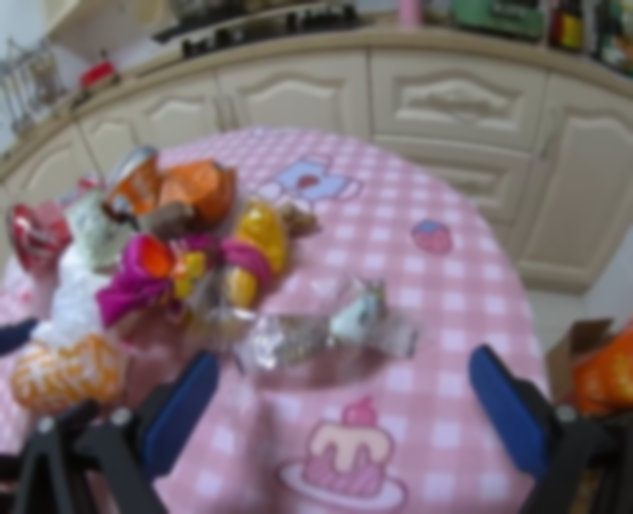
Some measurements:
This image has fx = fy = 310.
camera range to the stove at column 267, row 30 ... 77.9 centimeters
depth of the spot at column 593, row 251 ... 68.3 centimeters
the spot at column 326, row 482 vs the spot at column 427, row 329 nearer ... the spot at column 326, row 482
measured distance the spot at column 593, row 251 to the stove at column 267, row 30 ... 124.2 centimeters
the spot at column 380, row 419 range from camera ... 12.0 centimeters
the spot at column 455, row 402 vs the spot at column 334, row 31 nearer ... the spot at column 455, row 402
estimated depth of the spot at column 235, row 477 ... 10.9 centimeters
